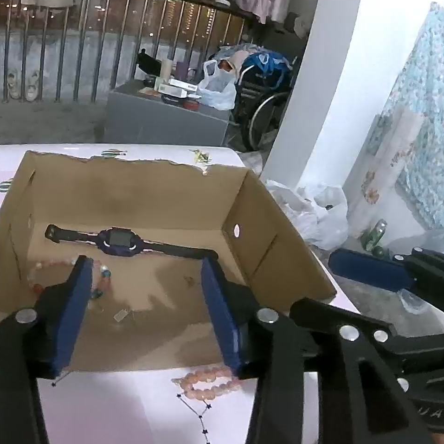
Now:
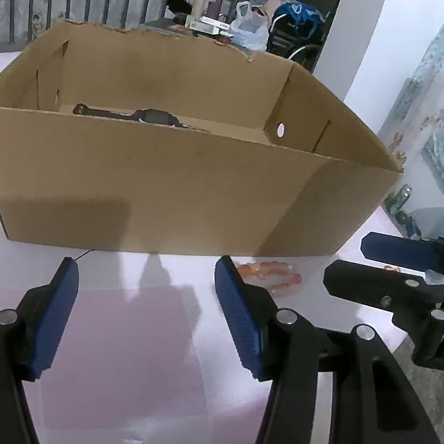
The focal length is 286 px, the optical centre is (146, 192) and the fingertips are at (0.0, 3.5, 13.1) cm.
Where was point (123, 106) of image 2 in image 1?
[90, 224]
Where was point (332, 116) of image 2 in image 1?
[279, 229]
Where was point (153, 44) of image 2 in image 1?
[114, 169]
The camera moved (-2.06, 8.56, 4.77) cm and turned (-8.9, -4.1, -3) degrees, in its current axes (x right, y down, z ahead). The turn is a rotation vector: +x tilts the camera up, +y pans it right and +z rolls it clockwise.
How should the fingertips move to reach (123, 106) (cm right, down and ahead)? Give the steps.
Match in image 1: (90, 224)
Lens distortion: small
Without the rotation = (90, 224) rotated by (8.9, 4.1, 3) degrees = (111, 177)
Shift in y = 177 − 106 = 71 px
Pixels from centre = 177 − 192 = -15 px
Depth = (focal length × move down − pixels from centre × move ahead) / shift = (286 × 8.56 − (-15) × 4.77) / 71 = (2448.16 − (-71.55)) / 71 = 2519.71 / 71 = 35.5 cm
Right of the camera ≈ -3.0 cm
Down from the camera ≈ -11.1 cm
Offset = (right, down, depth) − fingertips = (-3.0, -11.1, 35.5) − (0.0, 3.5, 13.1) = (-3.0, -14.6, 22.4) cm
Between the fingers? no
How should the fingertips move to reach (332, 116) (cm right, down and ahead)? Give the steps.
Match in image 1: (279, 229)
Lens distortion: too large to triangulate
Estimated depth ≈ 24.5 cm
Right of the camera ≈ 19.4 cm
Down from the camera ≈ -7.9 cm
Offset = (right, down, depth) − fingertips = (19.4, -7.9, 24.5) − (0.0, 3.5, 13.1) = (19.4, -11.4, 11.4) cm
Between the fingers? no
